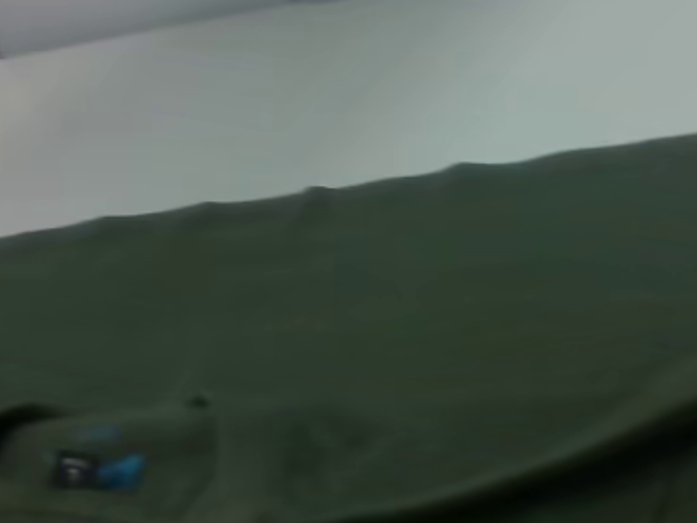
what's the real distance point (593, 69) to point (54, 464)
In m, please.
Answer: 0.404 m
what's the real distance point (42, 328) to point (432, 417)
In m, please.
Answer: 0.255 m
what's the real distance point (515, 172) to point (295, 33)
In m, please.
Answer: 0.442 m
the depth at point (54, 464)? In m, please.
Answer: 0.455 m
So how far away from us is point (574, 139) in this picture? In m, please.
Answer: 0.604 m
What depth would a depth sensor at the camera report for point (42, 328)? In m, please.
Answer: 0.587 m
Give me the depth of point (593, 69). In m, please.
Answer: 0.692 m
